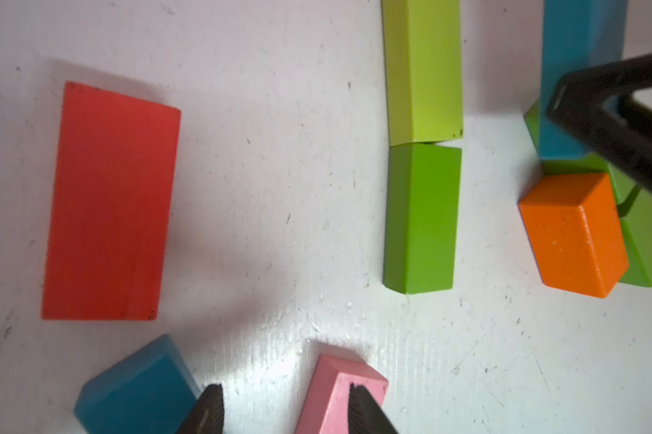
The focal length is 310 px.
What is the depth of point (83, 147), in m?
0.083
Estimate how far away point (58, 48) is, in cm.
9.0
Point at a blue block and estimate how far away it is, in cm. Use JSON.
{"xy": [137, 400], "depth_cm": 9.5}
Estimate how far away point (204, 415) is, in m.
0.081
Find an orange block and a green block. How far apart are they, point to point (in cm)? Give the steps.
Orange block: pixel (569, 207), depth ≈ 15.4 cm
Green block: pixel (423, 165), depth ≈ 12.8 cm
Difference across the image ≈ 8.7 cm
Depth difference = 15.4 − 12.8 = 2.6 cm
Total distance = √(difference across the image² + depth difference²) = √(8.7² + 2.6²) = 9.1 cm
